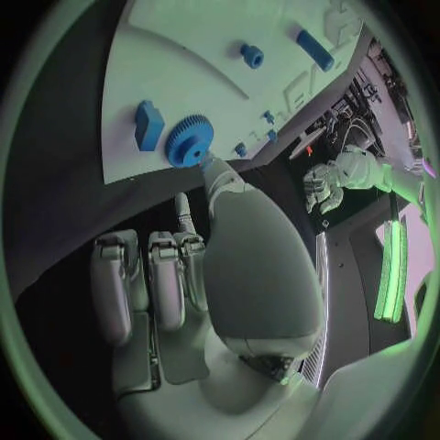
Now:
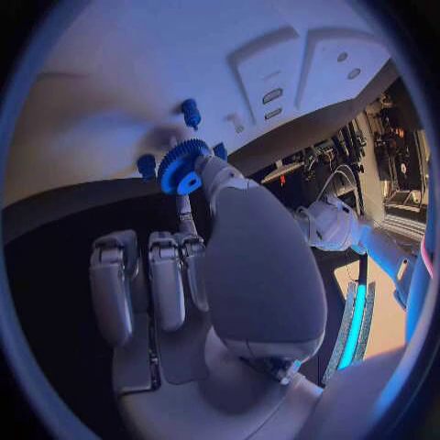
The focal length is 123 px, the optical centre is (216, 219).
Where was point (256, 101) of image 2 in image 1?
[291, 103]
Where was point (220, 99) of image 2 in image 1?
[276, 107]
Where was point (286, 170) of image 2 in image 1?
[310, 139]
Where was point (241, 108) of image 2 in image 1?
[284, 108]
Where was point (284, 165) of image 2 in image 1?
[308, 135]
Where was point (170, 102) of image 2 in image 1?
[260, 113]
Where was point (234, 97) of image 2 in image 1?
[281, 104]
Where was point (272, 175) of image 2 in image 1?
[298, 148]
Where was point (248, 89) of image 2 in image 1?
[289, 99]
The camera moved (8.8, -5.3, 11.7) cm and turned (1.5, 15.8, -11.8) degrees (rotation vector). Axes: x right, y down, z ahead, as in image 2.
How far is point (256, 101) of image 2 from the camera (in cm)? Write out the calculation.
In image 1: (291, 103)
Lens distortion: too large to triangulate
Depth by eye ≈ 10.0 cm
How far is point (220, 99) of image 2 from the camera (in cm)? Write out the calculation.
In image 1: (276, 107)
Lens distortion: too large to triangulate
Depth by eye ≈ 9.4 cm
